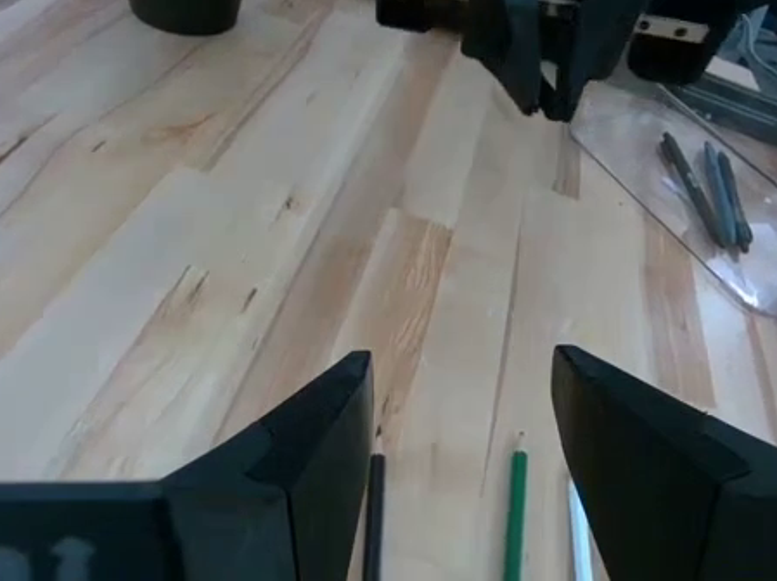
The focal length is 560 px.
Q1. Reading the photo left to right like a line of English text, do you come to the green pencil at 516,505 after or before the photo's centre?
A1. after

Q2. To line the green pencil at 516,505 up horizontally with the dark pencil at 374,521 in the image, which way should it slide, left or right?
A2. left

